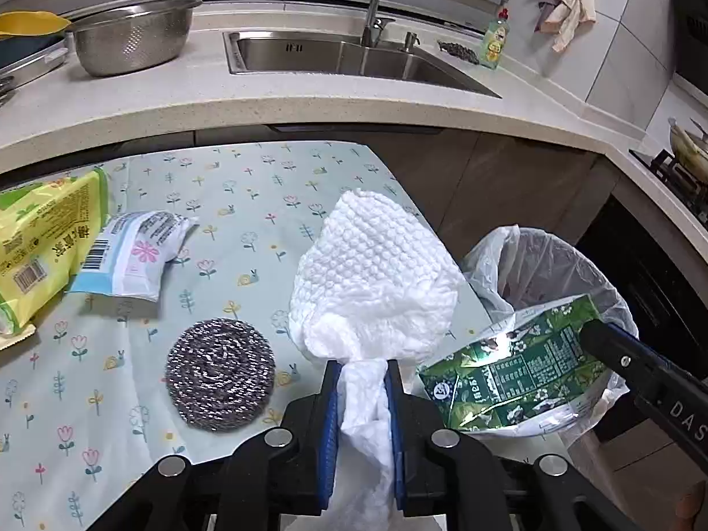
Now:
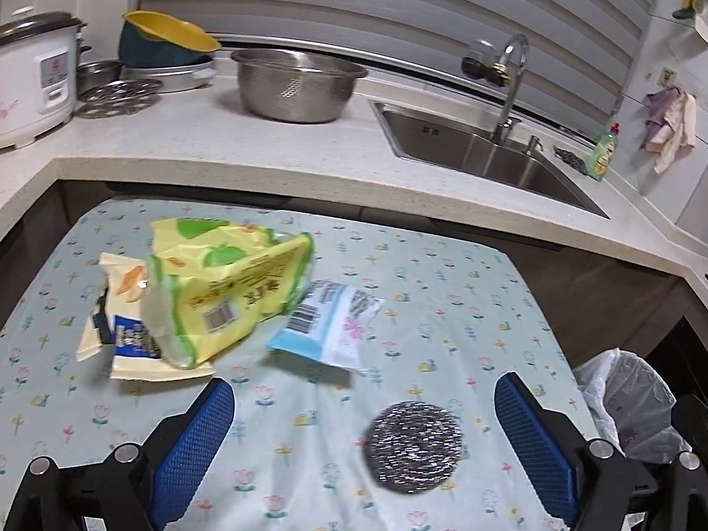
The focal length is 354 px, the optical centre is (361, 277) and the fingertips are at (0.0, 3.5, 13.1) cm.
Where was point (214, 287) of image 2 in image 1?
[16, 248]
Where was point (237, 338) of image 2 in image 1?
[52, 293]
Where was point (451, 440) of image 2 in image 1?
[253, 358]
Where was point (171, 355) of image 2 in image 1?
out of view
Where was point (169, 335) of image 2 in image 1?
out of view
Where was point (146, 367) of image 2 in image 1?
out of view
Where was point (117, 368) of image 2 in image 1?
out of view
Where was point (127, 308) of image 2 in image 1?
out of view
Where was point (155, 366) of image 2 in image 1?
out of view
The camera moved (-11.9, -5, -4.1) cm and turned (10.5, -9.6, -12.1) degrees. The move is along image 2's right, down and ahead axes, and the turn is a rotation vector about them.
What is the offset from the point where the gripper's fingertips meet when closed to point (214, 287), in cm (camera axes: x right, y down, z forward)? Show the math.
In image 1: (16, 248)
Lens distortion: too large to triangulate
Depth by eye: about 28.2 cm
Right of the camera: about -12.5 cm
Down from the camera: about 0.8 cm
Offset = (right, down, depth) - fingertips = (-12.5, 0.8, 28.2) - (0.0, 3.5, 13.1) = (-12.5, -2.7, 15.1) cm
Between the fingers? no
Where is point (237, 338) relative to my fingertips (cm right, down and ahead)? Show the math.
In image 1: (52, 293)
Lens distortion: too large to triangulate
Depth by eye: about 30.1 cm
Right of the camera: about -11.2 cm
Down from the camera: about 5.4 cm
Offset = (right, down, depth) - fingertips = (-11.2, 5.4, 30.1) - (0.0, 3.5, 13.1) = (-11.2, 1.9, 17.0) cm
Between the fingers? no
